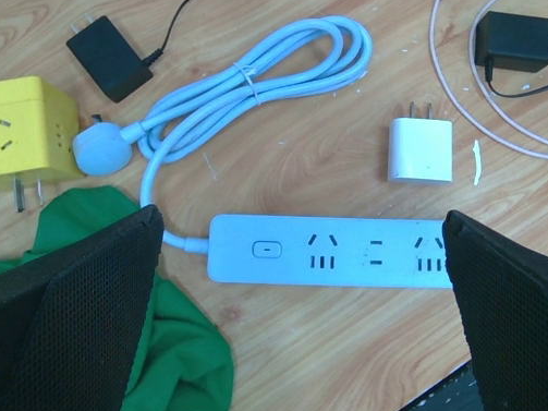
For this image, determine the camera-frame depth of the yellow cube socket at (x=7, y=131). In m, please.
0.279 m, roughly.
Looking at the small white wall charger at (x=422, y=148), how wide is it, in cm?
It measures about 4.4 cm.
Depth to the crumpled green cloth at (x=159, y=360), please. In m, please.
That's 0.283 m.
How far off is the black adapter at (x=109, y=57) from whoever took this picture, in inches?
The depth is 12.7 in.
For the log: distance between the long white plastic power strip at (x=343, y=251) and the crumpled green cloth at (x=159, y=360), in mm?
That's roughly 131 mm.
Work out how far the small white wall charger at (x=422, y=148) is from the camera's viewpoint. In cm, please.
31.9 cm.
